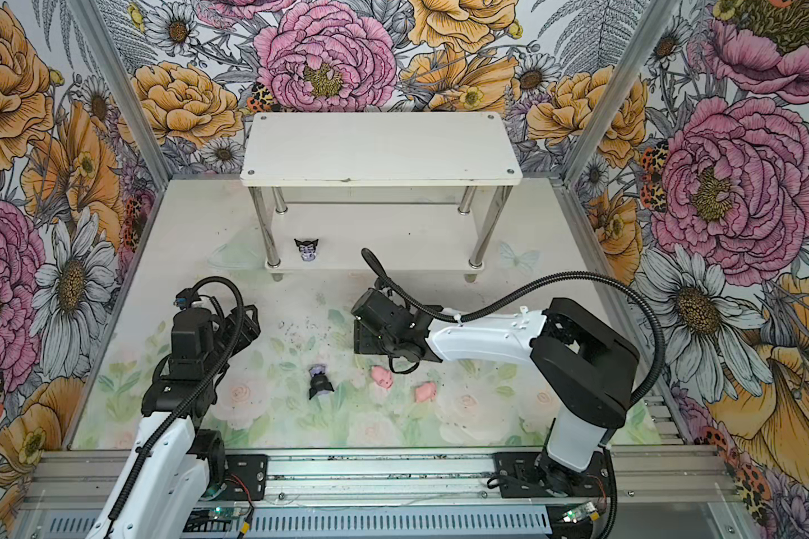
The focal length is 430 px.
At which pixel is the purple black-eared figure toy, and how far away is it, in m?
(308, 249), 0.927 m
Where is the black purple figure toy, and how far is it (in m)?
(319, 382), 0.838 m
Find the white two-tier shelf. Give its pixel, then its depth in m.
(336, 193), 1.177 m
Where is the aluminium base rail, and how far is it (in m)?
(335, 475), 0.767 m
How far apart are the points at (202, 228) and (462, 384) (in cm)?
72.9
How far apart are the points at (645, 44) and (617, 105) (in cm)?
15.1
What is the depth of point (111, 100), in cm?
99.7
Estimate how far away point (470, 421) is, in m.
0.82
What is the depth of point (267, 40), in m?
0.95
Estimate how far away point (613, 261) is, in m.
1.10
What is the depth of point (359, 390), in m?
0.85
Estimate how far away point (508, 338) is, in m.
0.53
